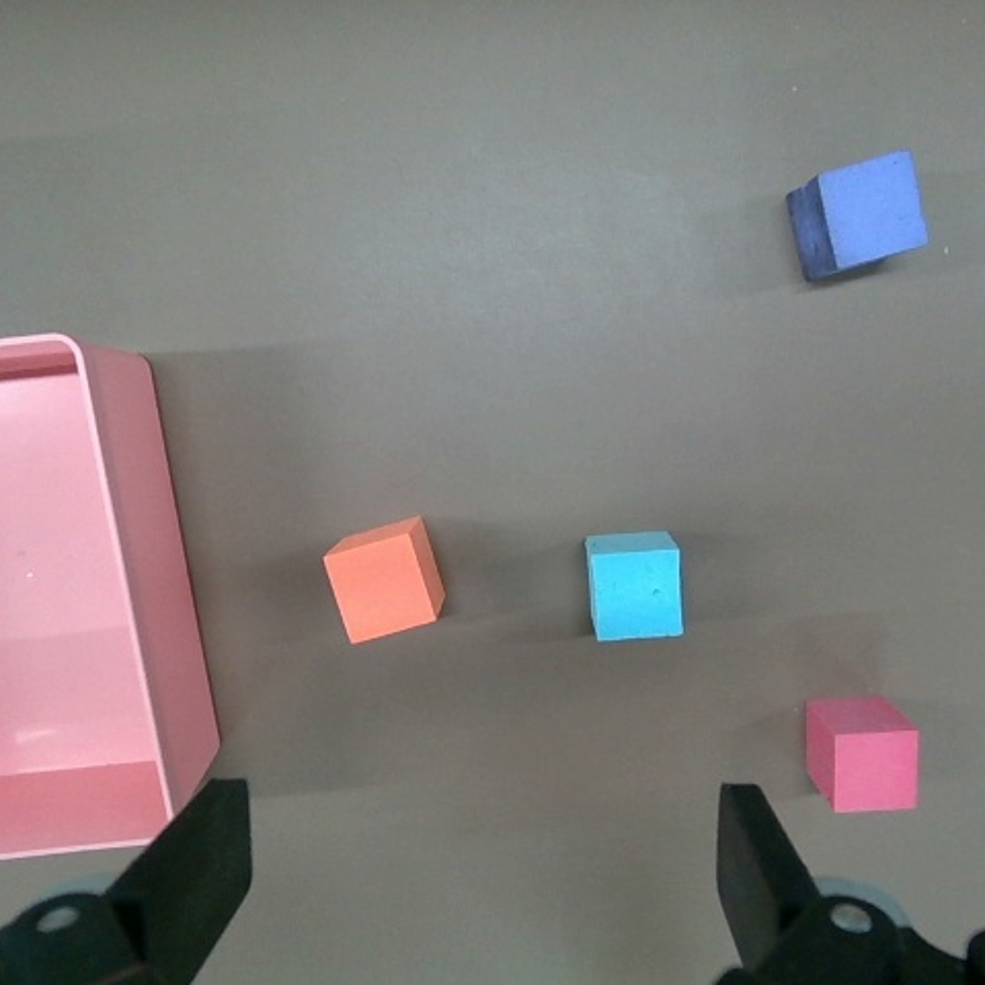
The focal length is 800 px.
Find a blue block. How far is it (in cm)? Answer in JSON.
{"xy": [856, 216], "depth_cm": 48.4}
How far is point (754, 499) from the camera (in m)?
0.574
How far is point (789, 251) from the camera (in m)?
0.544
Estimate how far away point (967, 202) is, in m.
0.539
